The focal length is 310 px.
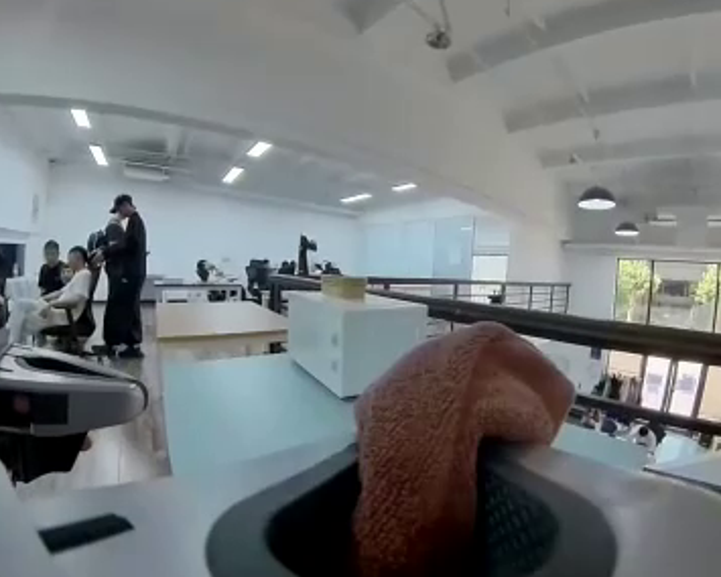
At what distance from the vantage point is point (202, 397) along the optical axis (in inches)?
31.57

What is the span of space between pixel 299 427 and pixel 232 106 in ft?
8.984

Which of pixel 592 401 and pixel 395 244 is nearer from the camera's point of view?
pixel 592 401

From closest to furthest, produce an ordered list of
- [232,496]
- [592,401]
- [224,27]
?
1. [232,496]
2. [592,401]
3. [224,27]

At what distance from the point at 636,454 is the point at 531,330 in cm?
45.9

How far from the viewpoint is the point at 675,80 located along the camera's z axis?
7.005ft

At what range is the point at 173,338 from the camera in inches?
56.63

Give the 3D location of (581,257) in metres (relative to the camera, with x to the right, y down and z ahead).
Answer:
(4.348, -0.635, 5.091)

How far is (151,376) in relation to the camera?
112.00 inches

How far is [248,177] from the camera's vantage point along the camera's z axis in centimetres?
580.1

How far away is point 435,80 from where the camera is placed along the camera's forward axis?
3.517 metres

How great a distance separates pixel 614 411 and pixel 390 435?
91.9 centimetres

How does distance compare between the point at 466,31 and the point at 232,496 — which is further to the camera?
the point at 466,31

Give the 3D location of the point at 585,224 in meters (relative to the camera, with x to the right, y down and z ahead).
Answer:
(4.517, -1.326, 5.120)

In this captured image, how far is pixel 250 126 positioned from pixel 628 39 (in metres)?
3.982

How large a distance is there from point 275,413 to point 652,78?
5023 mm

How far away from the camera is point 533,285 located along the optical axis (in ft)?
17.473

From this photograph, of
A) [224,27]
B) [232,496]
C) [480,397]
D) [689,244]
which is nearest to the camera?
[232,496]

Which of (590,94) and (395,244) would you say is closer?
(590,94)

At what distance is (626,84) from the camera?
2615 mm

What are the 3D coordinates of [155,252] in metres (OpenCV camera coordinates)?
(-3.803, -0.635, 5.327)

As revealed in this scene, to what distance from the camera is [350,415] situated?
75.7 cm

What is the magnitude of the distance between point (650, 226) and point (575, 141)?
92.66 inches
